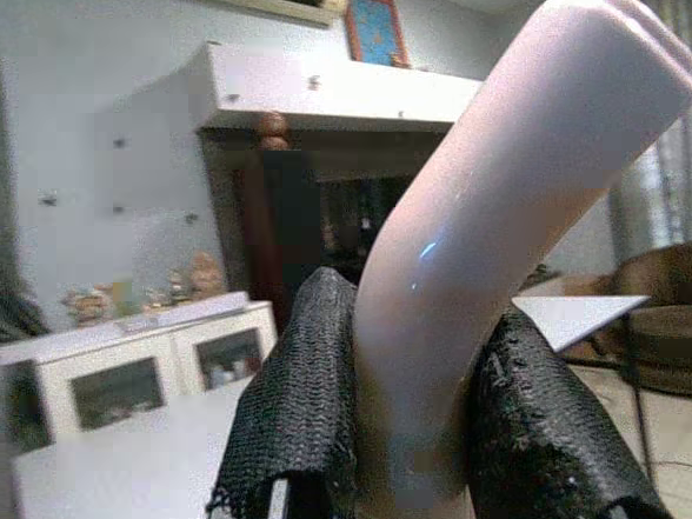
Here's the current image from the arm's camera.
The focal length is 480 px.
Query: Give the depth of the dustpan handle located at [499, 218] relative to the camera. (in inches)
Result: 2.5 inches
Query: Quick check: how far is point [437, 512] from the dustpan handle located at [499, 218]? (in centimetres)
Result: 4.8 centimetres
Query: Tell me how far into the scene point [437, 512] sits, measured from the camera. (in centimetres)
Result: 7.6 centimetres
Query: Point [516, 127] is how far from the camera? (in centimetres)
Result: 6.4 centimetres
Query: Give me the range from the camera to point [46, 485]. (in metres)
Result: 0.846 metres
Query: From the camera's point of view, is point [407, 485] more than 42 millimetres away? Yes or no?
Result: yes
